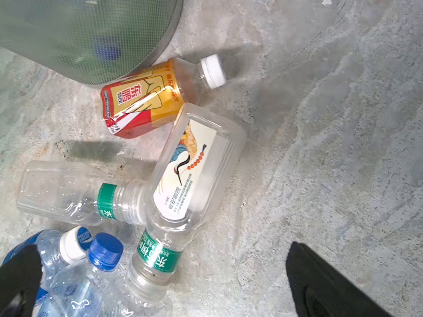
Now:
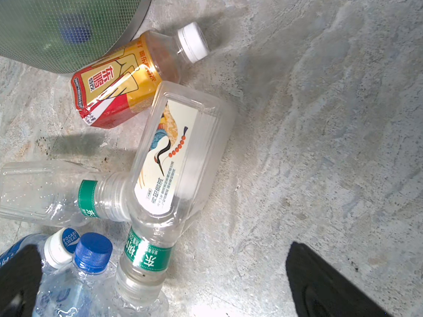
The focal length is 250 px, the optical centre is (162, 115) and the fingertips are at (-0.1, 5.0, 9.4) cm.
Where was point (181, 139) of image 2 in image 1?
[199, 155]
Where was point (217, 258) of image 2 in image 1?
[220, 267]
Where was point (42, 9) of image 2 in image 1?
[83, 30]
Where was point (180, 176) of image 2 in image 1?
[196, 187]
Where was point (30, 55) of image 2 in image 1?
[63, 65]
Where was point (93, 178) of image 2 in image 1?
[112, 182]
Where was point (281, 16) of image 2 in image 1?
[291, 57]
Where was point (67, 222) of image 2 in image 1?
[83, 220]
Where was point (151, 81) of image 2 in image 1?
[174, 101]
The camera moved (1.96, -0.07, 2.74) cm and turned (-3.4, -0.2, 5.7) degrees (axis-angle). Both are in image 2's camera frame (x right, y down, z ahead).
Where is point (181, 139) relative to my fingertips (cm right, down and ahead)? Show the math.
Match in image 1: (199, 155)
Lens distortion: small
Without the rotation = (199, 155) rotated by (3.4, 0.2, -5.7) degrees = (203, 136)
Parallax in x = 203 - 181 = 22 px
Pixels from centre = 203 - 162 = 41 px
Depth = (focal length * move right - pixels from centre * move ahead) / parallax = (250 * 1.96 - 41 * 2.74) / 22 = (490 - 112.34) / 22 = 377.66 / 22 = 17.2 cm
Right of the camera: about 1.3 cm
Down from the camera: about 1.5 cm
Offset = (right, down, depth) - fingertips = (1.3, 1.5, 17.2) - (-0.1, 5.0, 9.4) = (1.4, -3.5, 7.8) cm
Between the fingers? no
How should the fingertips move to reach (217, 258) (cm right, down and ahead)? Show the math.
Match in image 1: (220, 267)
Lens distortion: small
Without the rotation = (220, 267) rotated by (3.4, 0.2, -5.7) degrees = (233, 241)
Parallax in y = 241 - 258 = -17 px
Pixels from centre = 241 - 115 = 126 px
Depth = (focal length * move down - pixels from centre * move ahead) / parallax = (250 * (-0.07) - 126 * 2.74) / (-17) = (-17.5 - 345.24) / (-17) = -362.74 / (-17) = 21.3 cm
Right of the camera: about 4.7 cm
Down from the camera: about 11.4 cm
Offset = (right, down, depth) - fingertips = (4.7, 11.4, 21.3) - (-0.1, 5.0, 9.4) = (4.8, 6.4, 11.9) cm
Between the fingers? no
